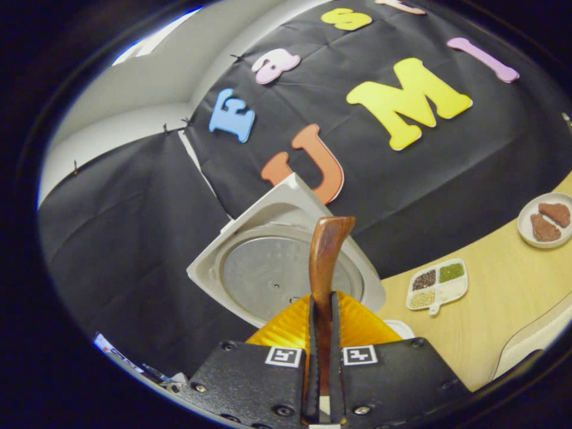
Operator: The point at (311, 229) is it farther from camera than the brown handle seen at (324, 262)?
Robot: yes
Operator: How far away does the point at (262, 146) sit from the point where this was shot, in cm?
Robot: 70.7 centimeters
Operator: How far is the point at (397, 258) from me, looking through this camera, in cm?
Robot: 54.4 centimeters
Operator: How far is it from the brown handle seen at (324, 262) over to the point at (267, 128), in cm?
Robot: 69.8 centimeters
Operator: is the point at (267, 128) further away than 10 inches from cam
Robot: yes
